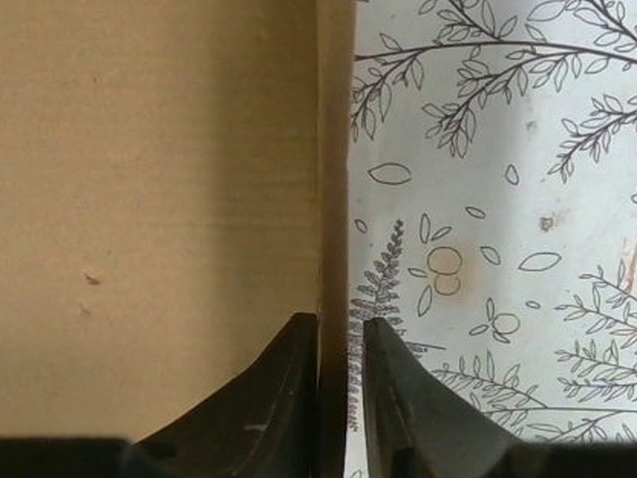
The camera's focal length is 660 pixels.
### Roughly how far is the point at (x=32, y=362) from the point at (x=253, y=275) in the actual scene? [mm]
Around 68 millimetres, point to point.

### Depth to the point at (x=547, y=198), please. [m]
About 0.165 metres from the camera.

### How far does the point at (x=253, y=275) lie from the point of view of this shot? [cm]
The depth is 17.2 centimetres.

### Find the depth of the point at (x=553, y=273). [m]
0.170 metres or so.

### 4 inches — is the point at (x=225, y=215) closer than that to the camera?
No

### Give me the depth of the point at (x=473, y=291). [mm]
I'd say 173 millimetres.

